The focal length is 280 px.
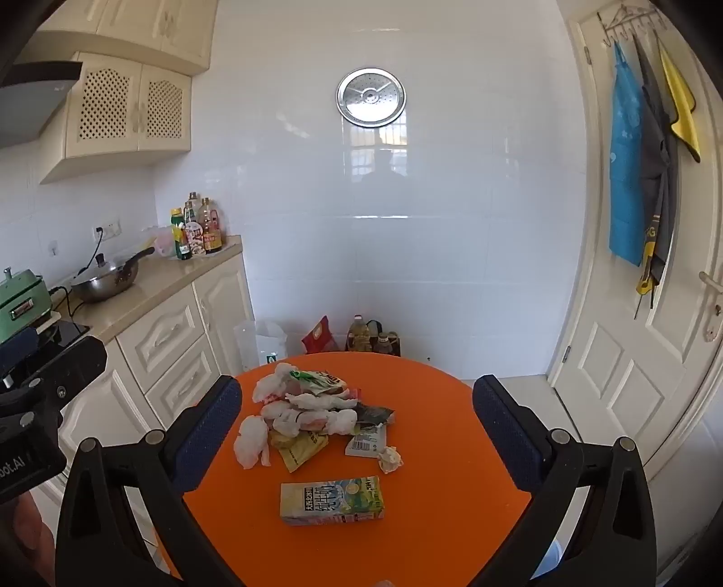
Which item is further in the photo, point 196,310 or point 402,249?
point 402,249

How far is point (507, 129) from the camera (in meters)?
0.889

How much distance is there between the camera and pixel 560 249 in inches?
41.78

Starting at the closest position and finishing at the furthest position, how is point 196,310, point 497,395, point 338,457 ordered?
1. point 497,395
2. point 338,457
3. point 196,310

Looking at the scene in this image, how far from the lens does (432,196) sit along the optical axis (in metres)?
1.065

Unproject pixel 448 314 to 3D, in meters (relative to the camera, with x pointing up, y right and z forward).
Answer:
(-0.069, 0.447, 1.268)

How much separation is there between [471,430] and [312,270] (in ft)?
3.326

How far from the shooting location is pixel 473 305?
48.59 inches

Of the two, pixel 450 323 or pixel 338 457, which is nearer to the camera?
pixel 338 457

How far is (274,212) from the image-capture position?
116.6 cm

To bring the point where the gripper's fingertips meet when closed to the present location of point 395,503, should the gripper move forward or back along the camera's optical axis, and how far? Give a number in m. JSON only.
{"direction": "forward", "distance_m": 0.152}

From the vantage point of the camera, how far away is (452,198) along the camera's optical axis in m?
1.056

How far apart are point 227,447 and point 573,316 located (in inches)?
61.21

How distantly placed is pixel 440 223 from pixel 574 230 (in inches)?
28.10

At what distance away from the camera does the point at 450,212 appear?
108.1 centimetres

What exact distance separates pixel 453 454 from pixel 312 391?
240mm

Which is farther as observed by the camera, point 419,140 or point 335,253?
point 335,253

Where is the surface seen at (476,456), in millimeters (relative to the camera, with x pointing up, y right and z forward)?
(-230, 178, 332)

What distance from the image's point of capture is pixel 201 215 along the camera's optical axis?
108.6cm

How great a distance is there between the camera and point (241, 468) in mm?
325

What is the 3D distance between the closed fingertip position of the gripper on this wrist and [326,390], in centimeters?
32.6

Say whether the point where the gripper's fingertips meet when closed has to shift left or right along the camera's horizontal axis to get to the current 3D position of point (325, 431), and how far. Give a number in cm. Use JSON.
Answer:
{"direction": "left", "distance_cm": 4.2}

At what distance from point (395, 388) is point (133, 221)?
150.6 centimetres

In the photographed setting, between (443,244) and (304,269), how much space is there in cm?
63.0

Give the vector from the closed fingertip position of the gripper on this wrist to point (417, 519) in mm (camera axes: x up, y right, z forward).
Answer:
(-233, 76, 125)

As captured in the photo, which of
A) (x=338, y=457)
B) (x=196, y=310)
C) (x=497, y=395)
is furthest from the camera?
(x=196, y=310)

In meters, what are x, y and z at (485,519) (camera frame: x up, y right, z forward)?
(-0.274, 0.163, 0.235)
